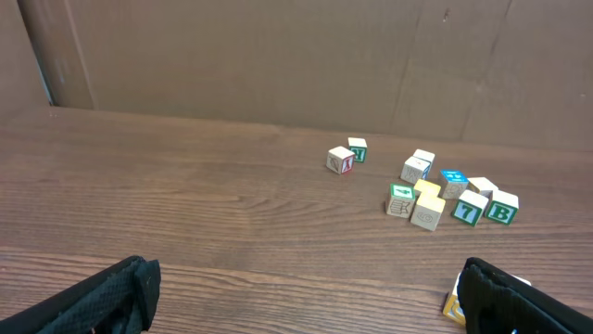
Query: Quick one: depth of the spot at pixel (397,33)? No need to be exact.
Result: Approximately 53 cm.
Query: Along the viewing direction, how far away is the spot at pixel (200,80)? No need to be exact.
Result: The camera is 60 cm from the spot at pixel (200,80).
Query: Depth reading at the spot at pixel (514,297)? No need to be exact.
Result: Roughly 7 cm.
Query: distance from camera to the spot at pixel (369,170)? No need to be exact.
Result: 49 cm.
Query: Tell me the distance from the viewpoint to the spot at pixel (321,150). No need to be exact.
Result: Its depth is about 54 cm.
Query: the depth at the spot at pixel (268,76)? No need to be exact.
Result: 58 cm, roughly.
